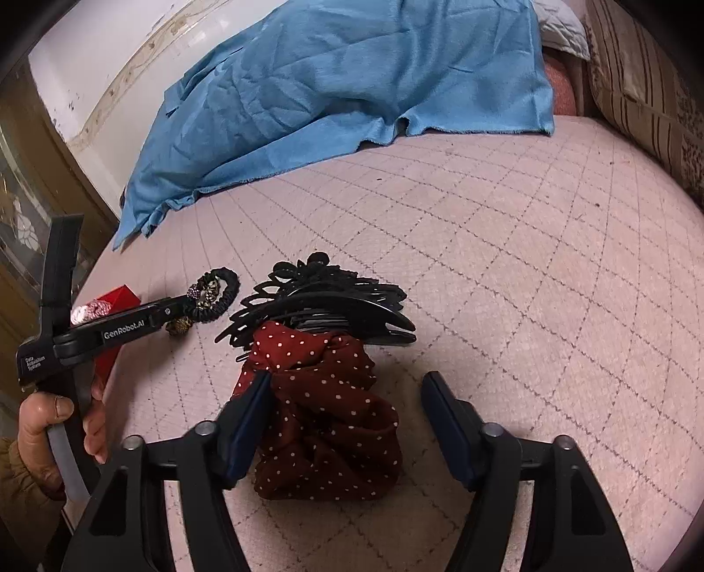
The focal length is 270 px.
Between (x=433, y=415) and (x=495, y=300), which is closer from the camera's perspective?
(x=433, y=415)

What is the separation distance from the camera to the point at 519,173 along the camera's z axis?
0.622 feet

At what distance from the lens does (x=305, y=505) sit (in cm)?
9.9

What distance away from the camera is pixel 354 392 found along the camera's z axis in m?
0.097

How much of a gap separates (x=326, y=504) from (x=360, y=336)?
0.085 m

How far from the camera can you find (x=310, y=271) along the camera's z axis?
5.54 inches

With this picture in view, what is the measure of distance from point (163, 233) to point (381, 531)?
0.554 metres

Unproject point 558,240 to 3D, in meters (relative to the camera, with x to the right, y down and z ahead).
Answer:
(0.141, -0.043, 0.137)

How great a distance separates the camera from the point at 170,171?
0.423 meters

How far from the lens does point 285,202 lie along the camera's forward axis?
286mm

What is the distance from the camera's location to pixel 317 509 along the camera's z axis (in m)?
0.097

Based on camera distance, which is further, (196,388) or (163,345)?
(163,345)

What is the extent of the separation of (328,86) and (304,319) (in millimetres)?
359

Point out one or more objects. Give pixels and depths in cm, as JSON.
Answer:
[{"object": "red polka-dot scrunchie", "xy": [326, 423], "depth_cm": 9.7}]

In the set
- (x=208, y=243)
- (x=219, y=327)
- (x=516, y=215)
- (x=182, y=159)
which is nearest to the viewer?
(x=516, y=215)

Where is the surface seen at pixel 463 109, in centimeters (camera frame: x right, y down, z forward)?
(16.3, -27.4, 28.2)

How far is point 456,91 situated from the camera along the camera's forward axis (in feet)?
0.918

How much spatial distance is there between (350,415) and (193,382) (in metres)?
0.139
